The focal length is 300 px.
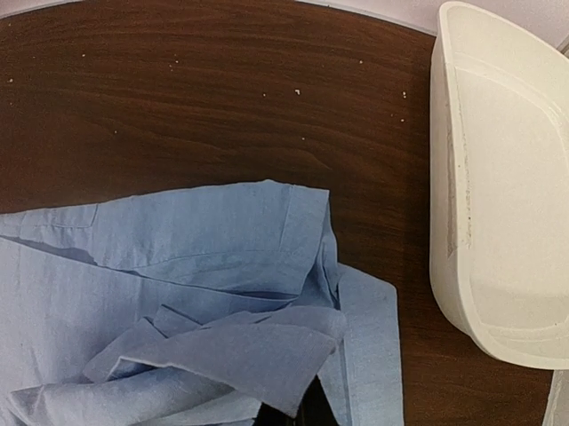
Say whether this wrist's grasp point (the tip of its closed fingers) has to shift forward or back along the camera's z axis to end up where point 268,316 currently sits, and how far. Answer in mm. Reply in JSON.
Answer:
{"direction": "forward", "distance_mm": 89}

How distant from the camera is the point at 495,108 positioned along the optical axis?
28.9 cm

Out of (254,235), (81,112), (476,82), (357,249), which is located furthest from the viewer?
(476,82)

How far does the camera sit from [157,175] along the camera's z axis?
242 mm

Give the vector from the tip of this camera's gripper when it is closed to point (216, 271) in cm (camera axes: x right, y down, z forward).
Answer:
(-4.9, -1.5, 10.1)

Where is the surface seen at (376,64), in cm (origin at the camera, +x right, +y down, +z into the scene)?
(9.6, -16.1, 29.5)

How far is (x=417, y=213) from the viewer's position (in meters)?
0.244

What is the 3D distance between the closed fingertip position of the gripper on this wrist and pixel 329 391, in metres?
0.115

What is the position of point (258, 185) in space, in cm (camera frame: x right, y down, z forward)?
(-2.2, -1.8, 21.7)

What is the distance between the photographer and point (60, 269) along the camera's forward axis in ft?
0.636

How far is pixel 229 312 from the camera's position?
18.8 cm

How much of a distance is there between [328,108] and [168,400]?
26.5 centimetres

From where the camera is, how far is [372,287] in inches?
7.81

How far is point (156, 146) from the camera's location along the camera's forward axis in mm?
250

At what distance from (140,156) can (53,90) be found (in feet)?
0.599

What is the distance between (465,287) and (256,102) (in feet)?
0.753

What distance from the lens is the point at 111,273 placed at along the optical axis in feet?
0.640

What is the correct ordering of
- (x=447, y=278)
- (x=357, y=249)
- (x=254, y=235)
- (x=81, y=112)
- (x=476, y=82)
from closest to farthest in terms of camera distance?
(x=447, y=278) < (x=254, y=235) < (x=357, y=249) < (x=81, y=112) < (x=476, y=82)

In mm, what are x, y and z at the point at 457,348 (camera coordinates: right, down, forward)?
(143, 116, 210)

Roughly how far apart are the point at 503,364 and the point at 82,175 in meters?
0.433

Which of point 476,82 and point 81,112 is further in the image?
point 476,82

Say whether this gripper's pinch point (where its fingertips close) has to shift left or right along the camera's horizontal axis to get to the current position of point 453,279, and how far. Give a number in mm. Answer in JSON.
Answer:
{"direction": "right", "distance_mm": 95}

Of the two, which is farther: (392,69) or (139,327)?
(392,69)

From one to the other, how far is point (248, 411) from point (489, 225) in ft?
0.847

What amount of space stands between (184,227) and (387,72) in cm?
25.9

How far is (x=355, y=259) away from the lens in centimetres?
23.0
